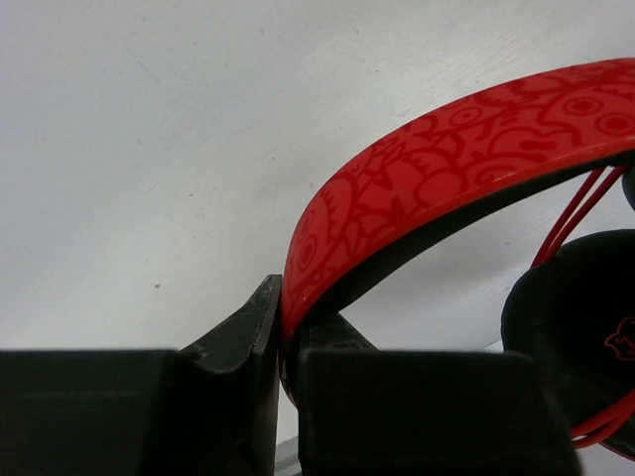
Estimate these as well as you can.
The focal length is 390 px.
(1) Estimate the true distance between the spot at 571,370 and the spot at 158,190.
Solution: 14.9 in
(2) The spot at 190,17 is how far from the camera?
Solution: 14.7 in
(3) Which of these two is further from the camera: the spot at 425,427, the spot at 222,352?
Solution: the spot at 222,352
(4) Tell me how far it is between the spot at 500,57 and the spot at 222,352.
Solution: 13.3 in
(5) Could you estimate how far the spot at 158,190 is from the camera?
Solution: 15.9 in
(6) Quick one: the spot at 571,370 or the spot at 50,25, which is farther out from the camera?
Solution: the spot at 50,25
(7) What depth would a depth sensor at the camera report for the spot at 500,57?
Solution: 12.3 in
